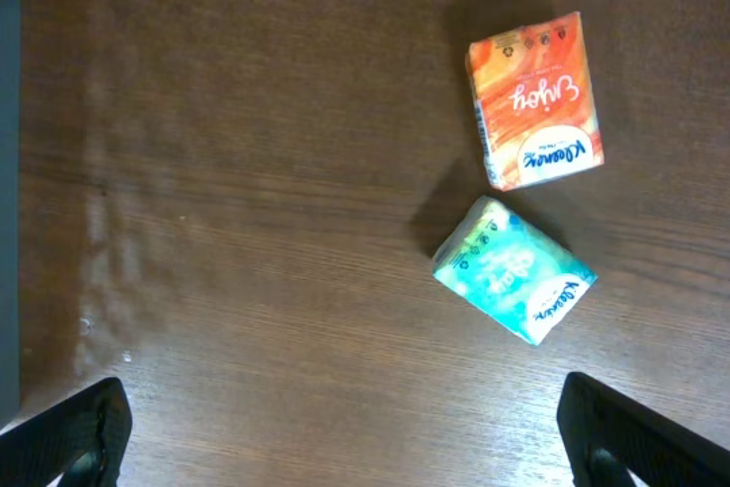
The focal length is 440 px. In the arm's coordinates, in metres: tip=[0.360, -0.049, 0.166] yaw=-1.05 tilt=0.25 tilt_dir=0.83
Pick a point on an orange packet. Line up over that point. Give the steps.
Orange packet: pixel (527, 68)
Spot straight below the gripper: (369, 237)
Error right in the picture: about 0.076 m
Error up in the picture: about 0.092 m
Picture right, in the arm's axes = (cos(yaw), sin(yaw)) = (cos(-1.05), sin(-1.05)) = (0.498, -0.867)
Picture up, in the arm's axes = (-sin(yaw), cos(yaw)) = (0.867, 0.498)
Move = error right * picture right + error up * picture up = 0.076 * (0.498, -0.867) + 0.092 * (0.867, 0.498) = (0.118, -0.020) m
Target = tip + move = (0.360, -0.049) + (0.118, -0.020) = (0.478, -0.069) m
Distance to move = sqrt(0.118^2 + (-0.020)^2) = 0.120 m
Lined up before moving (within 0.02 m)? 0.120 >= 0.02, so no
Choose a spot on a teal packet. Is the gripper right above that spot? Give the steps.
Teal packet: pixel (500, 264)
Spot straight below the gripper: (369, 237)
Error right in the picture: about 0.071 m
Error up in the picture: about -0.007 m
Picture right, in the arm's axes = (cos(yaw), sin(yaw)) = (cos(-1.05), sin(-1.05)) = (0.498, -0.867)
Picture up, in the arm's axes = (-sin(yaw), cos(yaw)) = (0.867, 0.498)
Move = error right * picture right + error up * picture up = 0.071 * (0.498, -0.867) + (-0.007) * (0.867, 0.498) = (0.029, -0.065) m
Target = tip + move = (0.360, -0.049) + (0.029, -0.065) = (0.389, -0.114) m
Distance to move = sqrt(0.029^2 + (-0.065)^2) = 0.071 m
Lined up (within 0.02 m)? 0.071 >= 0.02, so no
